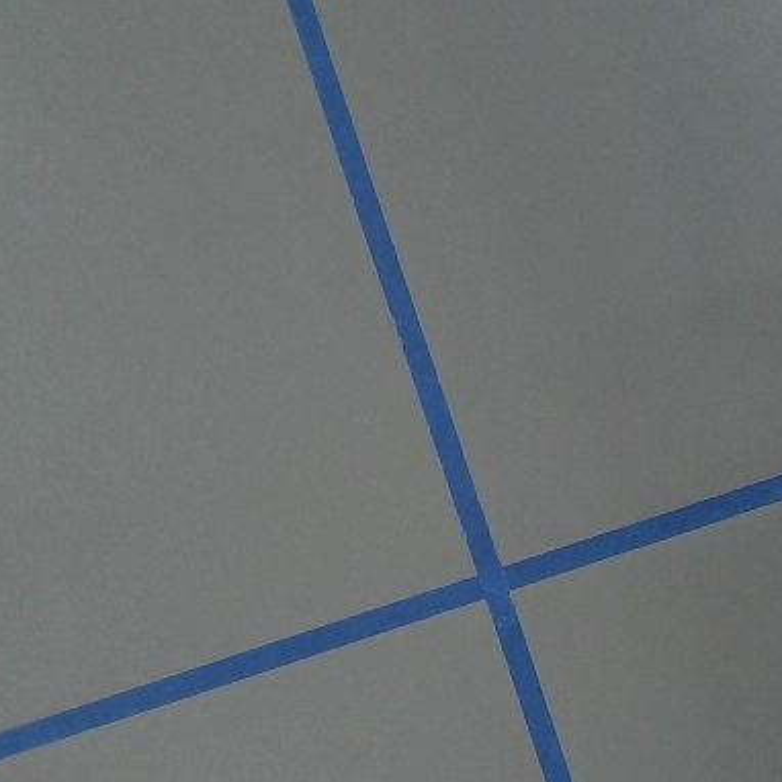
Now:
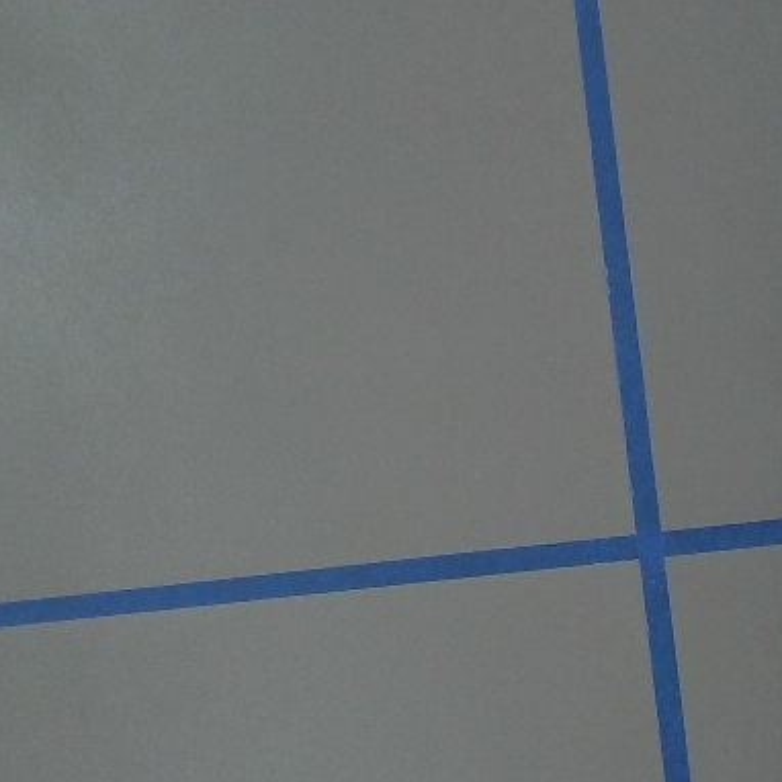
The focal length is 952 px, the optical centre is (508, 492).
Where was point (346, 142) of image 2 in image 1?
[103, 238]
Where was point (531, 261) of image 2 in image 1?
[317, 324]
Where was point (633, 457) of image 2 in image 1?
[458, 500]
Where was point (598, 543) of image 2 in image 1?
[442, 592]
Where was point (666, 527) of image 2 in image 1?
[505, 561]
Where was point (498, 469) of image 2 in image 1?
[327, 539]
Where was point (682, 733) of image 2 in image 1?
[561, 760]
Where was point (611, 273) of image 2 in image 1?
[399, 322]
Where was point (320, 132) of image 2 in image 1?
[73, 232]
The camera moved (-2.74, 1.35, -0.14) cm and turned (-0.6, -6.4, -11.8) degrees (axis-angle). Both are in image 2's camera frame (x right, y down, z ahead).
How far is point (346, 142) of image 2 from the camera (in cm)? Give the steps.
Match in image 1: (103, 238)
Lens distortion: small
With the camera's turn undone = (103, 238) rotated by (0.6, 6.4, 11.8) degrees = (280, 173)
Shift in x = 280 - 346 = -66 px
Pixels from centre = 280 - 508 = -228 px
Depth = (focal length * move right - pixels from centre * move ahead) / shift = (952 * (-2.74) - (-228) * (-0.14)) / (-66) = (-2608.48 - 31.92) / (-66) = -2640.4 / (-66) = 40.0 cm
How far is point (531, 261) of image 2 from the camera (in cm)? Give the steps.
Match in image 1: (317, 324)
Lens distortion: small
With the camera's turn undone = (317, 324) rotated by (0.6, 6.4, 11.8) degrees = (463, 292)
Shift in x = 463 - 531 = -68 px
Pixels from centre = 463 - 508 = -45 px
Depth = (focal length * move right - pixels from centre * move ahead) / shift = (952 * (-2.74) - (-45) * (-0.14)) / (-68) = (-2608.48 - 6.3) / (-68) = -2614.78 / (-68) = 38.5 cm
